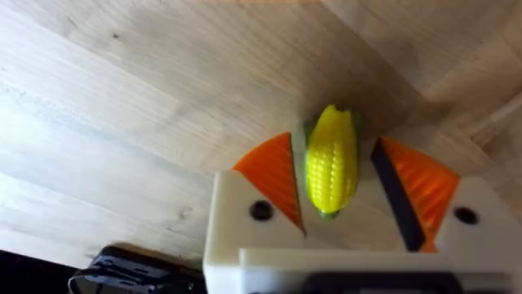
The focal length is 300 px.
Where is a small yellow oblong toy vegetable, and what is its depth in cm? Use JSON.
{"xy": [332, 139], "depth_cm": 17.5}
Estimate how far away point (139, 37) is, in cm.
16.1
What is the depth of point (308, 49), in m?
0.17
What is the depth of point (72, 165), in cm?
21.8
